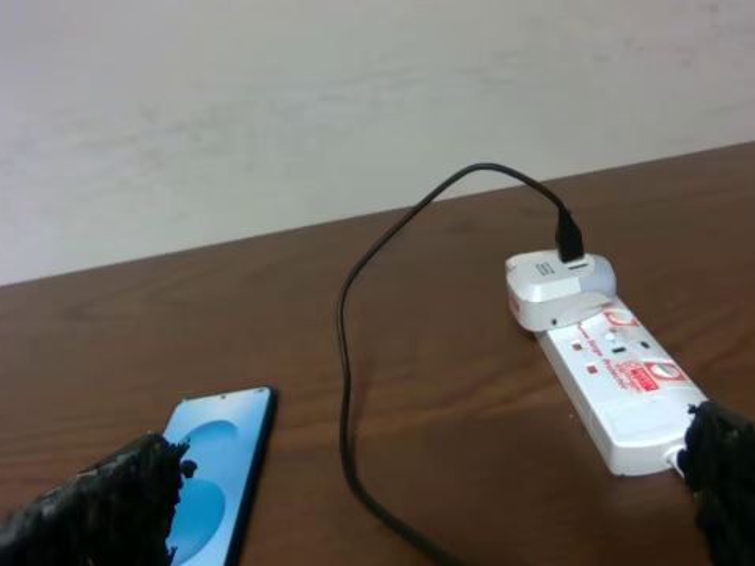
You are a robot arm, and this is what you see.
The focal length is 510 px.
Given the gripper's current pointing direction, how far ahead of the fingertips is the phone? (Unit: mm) 192
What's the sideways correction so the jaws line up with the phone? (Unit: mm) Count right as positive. -126
